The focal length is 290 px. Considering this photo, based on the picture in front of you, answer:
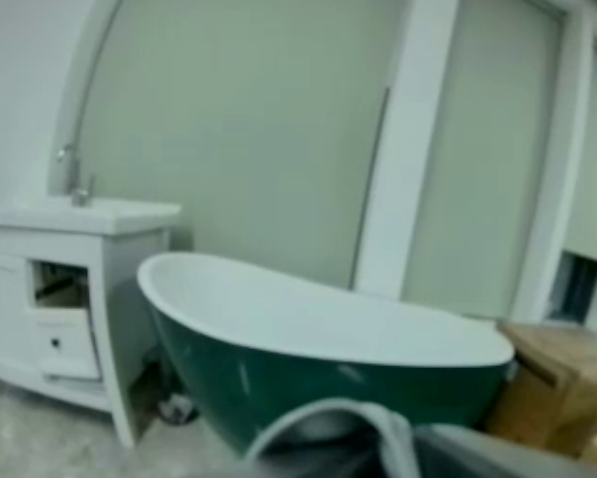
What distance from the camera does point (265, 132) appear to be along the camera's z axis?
1.35 m

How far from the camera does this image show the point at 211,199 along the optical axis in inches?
54.52

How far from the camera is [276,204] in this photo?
1389mm

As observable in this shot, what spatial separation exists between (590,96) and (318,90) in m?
1.63

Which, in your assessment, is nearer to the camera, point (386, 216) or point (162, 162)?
point (386, 216)

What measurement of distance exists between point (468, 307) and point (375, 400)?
36.33 inches

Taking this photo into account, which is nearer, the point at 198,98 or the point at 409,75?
the point at 409,75

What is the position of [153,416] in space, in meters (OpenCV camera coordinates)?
(-0.638, 0.672, 1.054)

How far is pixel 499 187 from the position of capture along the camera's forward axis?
1.18 meters

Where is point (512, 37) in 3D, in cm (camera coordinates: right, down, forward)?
(102.2, -116.7, 112.8)

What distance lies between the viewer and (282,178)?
54.13 inches

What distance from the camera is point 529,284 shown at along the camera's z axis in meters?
1.18

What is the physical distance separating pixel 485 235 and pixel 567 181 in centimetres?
56.6

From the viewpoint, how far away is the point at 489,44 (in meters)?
1.14

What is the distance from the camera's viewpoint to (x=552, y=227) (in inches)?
43.07

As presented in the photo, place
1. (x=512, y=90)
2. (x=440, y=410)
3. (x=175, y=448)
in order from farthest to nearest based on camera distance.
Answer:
(x=512, y=90)
(x=175, y=448)
(x=440, y=410)

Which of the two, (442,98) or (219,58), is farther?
(219,58)

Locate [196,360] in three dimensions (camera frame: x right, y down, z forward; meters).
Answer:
(-0.230, 0.250, 0.602)

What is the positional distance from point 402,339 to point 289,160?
0.95 m

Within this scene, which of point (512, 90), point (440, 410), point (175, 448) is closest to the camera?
point (440, 410)

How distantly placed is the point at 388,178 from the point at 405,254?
0.35m

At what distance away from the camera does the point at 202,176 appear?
1.38 meters

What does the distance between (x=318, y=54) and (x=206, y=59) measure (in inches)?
20.26
